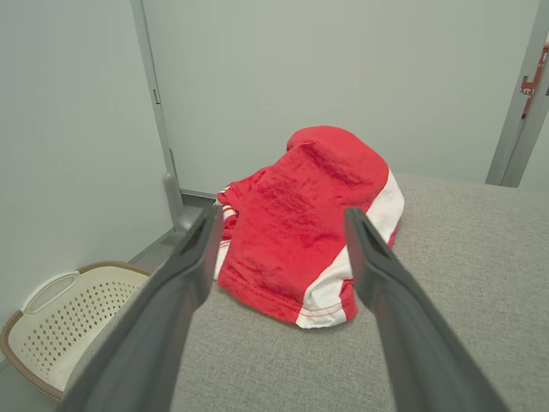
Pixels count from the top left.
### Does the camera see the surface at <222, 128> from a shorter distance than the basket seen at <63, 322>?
Nope.

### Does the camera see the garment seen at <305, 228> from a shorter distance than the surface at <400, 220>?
Yep.

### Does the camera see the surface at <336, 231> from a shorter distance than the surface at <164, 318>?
Nope.

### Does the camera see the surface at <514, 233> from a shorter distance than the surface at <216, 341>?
Nope.

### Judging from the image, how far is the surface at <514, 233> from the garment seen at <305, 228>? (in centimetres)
25.2 centimetres.

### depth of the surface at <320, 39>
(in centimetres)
71.7 centimetres.

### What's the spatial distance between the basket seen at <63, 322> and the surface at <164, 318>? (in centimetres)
70.4 centimetres.

